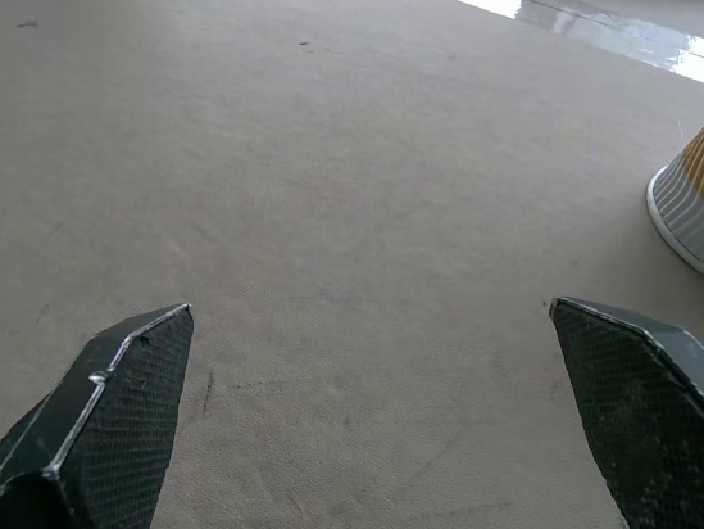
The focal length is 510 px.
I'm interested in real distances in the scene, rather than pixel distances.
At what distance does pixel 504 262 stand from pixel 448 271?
1.8 centimetres

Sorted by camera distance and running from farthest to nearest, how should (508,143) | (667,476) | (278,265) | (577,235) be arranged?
1. (508,143)
2. (577,235)
3. (278,265)
4. (667,476)

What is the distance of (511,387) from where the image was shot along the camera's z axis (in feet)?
0.418

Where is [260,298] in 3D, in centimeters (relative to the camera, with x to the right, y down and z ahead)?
(-2.5, 0.9, 13.7)

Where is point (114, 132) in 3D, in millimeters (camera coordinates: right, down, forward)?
(-83, -46, 173)

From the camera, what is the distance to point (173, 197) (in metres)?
0.157

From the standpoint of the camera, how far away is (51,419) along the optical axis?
59mm

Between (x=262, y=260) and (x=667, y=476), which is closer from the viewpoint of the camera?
(x=667, y=476)

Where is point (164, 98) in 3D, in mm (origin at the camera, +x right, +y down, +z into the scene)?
(-72, -64, 189)

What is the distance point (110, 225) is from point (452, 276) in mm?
102

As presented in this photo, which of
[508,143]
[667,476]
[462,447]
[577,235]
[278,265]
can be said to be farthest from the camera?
[508,143]

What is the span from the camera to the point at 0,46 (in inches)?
7.88

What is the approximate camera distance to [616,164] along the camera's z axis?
0.193 meters

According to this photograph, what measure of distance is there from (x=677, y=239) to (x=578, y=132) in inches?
2.34

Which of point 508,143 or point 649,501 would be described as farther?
point 508,143

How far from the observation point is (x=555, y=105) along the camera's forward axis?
21.4 centimetres

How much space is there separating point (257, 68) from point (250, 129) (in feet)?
0.134

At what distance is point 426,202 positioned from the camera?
0.169 m

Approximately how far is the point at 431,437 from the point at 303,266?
58 millimetres

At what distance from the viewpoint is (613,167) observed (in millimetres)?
191

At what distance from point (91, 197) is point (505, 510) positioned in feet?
0.464

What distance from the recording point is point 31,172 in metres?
0.156

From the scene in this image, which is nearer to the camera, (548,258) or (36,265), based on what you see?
(36,265)
